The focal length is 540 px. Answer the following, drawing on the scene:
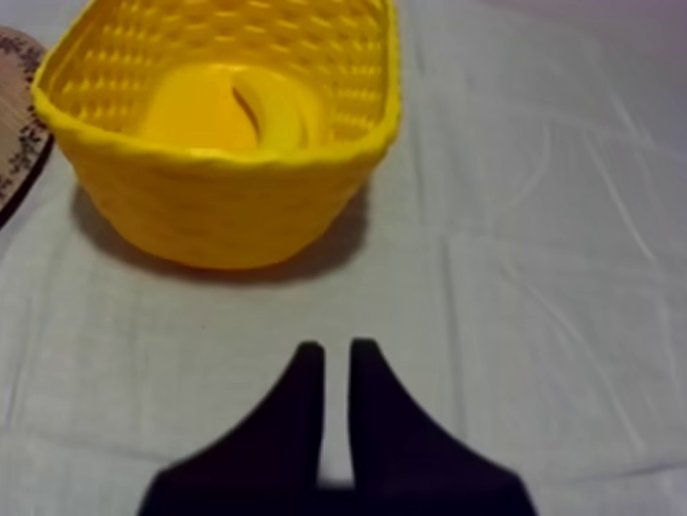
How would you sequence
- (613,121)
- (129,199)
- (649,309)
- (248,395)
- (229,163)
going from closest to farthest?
(229,163) < (129,199) < (248,395) < (649,309) < (613,121)

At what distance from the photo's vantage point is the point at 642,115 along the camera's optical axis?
51.4 cm

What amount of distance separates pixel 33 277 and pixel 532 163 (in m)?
0.373

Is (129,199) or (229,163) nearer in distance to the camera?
(229,163)

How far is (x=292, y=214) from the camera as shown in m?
0.248

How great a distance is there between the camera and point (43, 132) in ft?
1.028

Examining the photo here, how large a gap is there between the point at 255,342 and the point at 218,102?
0.616 ft

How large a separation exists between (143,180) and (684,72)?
752 millimetres

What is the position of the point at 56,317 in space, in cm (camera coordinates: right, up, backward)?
(-15.6, -3.2, -25.9)

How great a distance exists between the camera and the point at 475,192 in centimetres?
37.8

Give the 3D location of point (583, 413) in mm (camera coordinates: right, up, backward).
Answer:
(145, -95, -291)

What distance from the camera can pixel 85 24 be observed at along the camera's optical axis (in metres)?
0.253

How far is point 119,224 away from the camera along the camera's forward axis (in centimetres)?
26.2

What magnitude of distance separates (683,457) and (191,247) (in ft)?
1.097

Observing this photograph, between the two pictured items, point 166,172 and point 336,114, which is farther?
point 336,114

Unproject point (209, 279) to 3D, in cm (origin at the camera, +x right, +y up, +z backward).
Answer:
(-7.5, -1.2, -29.4)

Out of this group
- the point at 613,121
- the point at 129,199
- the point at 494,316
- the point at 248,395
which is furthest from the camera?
the point at 613,121

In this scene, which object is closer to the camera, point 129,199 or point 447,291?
point 129,199

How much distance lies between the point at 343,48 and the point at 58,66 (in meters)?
0.206

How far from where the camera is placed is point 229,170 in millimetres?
206

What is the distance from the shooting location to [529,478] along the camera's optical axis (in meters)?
0.262

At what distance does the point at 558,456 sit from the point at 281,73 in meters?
0.333

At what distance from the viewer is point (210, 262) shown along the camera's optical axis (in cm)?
28.1
